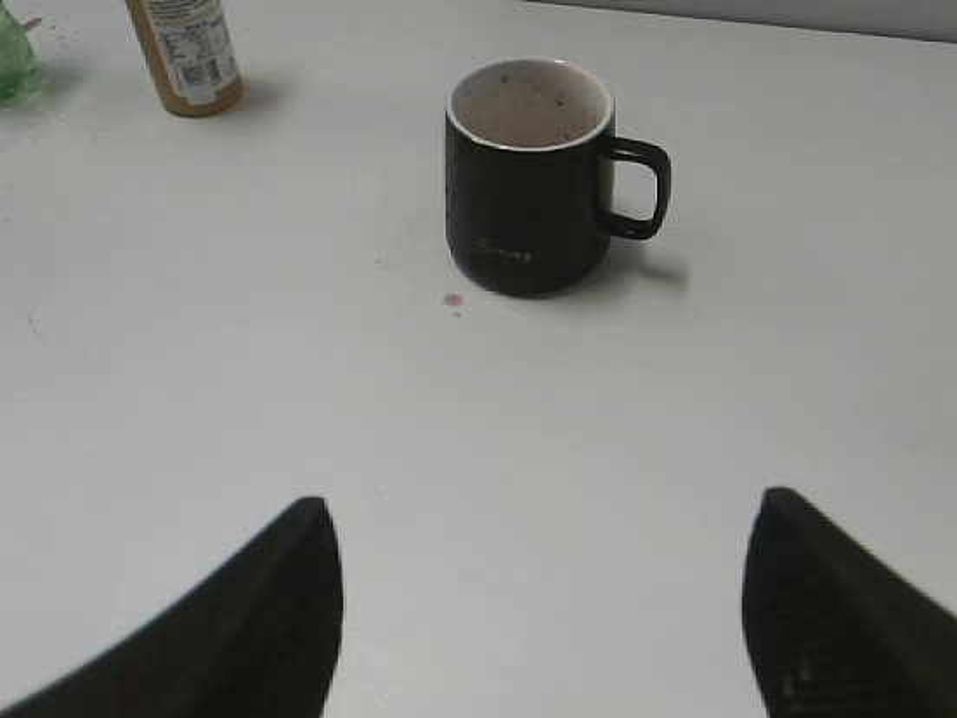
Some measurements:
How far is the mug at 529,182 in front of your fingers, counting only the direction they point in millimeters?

292 mm

